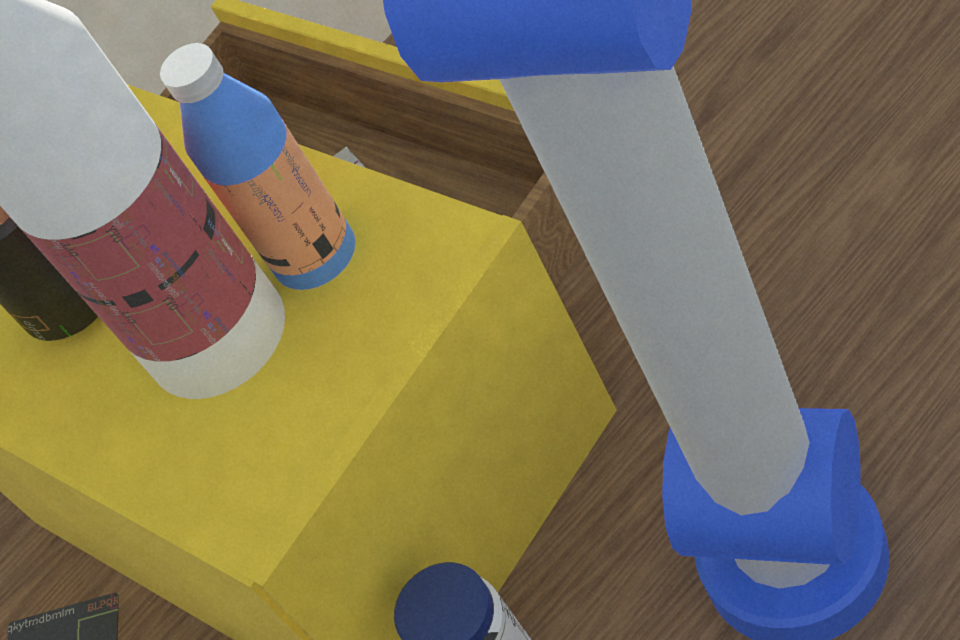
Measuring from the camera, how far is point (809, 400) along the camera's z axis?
109.2cm

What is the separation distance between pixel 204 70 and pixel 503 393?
0.888 feet

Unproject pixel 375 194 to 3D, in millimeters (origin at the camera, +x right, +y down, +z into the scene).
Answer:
(-63, -75, 1026)

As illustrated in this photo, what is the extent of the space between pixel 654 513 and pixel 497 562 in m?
0.10

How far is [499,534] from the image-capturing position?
1066 mm

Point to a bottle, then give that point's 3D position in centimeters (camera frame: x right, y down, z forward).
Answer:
(258,171), at (-11.9, -8.0, 92.0)

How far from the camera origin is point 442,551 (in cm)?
102.0

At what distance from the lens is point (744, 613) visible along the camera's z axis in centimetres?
98.6

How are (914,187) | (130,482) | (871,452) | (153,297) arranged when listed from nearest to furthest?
(153,297)
(130,482)
(871,452)
(914,187)

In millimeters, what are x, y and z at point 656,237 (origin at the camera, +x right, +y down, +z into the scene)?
(74, -35, 715)

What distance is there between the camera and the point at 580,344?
3.515 ft

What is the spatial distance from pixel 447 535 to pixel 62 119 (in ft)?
1.17

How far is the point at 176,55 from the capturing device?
0.89m

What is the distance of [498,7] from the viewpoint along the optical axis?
0.60 m

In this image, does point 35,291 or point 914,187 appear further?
point 914,187

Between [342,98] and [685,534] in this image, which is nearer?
[685,534]

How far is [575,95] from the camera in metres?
0.64

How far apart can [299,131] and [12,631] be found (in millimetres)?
406
